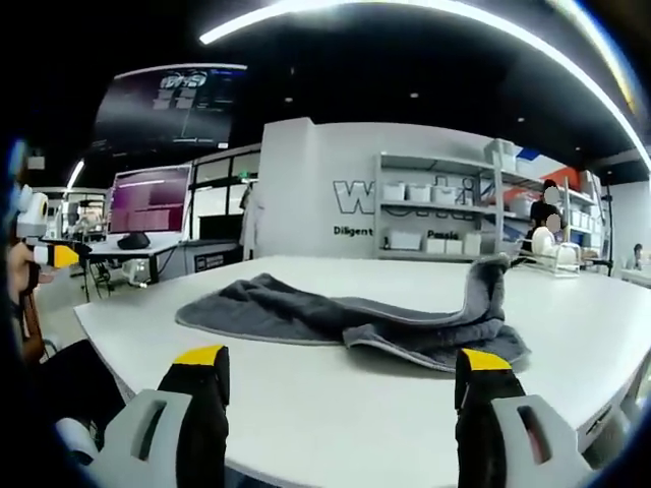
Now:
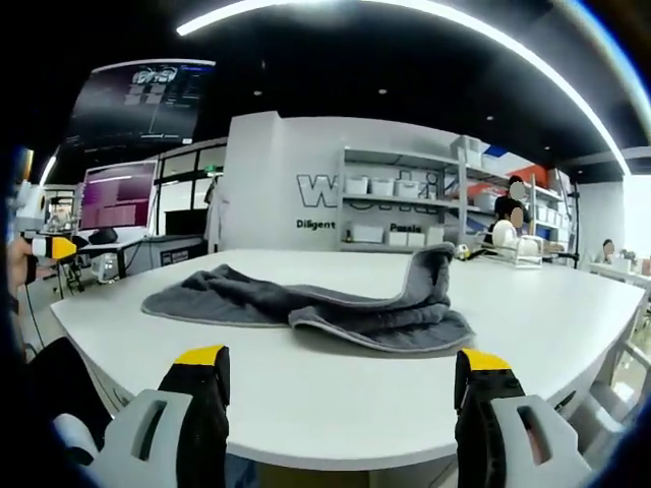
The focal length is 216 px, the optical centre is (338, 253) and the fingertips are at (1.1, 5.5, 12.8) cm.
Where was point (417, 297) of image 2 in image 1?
[476, 313]
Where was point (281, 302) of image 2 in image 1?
[334, 318]
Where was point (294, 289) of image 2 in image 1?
[347, 303]
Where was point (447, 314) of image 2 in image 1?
[501, 329]
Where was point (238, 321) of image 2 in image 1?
[286, 338]
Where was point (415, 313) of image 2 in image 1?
[474, 330]
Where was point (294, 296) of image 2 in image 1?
[349, 312]
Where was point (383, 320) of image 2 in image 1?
[443, 338]
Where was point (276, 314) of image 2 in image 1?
[327, 331]
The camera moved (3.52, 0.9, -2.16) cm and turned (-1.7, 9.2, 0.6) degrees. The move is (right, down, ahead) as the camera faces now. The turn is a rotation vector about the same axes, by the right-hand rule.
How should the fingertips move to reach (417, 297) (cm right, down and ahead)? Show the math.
Same point in image 1: (476, 313)
Lens distortion: too large to triangulate
Depth by eye ≈ 30.8 cm
Right of the camera ≈ 12.1 cm
Down from the camera ≈ 6.6 cm
From the fingertips = (right, down, depth) - fingertips = (12.1, 6.6, 30.8) - (1.1, 5.5, 12.8) = (11.0, 1.1, 18.0) cm
Is that point where the fingertips would close? no
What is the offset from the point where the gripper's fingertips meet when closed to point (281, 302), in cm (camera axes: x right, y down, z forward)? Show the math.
Same point in image 1: (334, 318)
Lens distortion: too large to triangulate
Depth by eye ≈ 31.7 cm
Right of the camera ≈ -8.7 cm
Down from the camera ≈ 7.5 cm
From the fingertips = (right, down, depth) - fingertips = (-8.7, 7.5, 31.7) - (1.1, 5.5, 12.8) = (-9.8, 2.0, 18.9) cm
Is that point where the fingertips would close? no
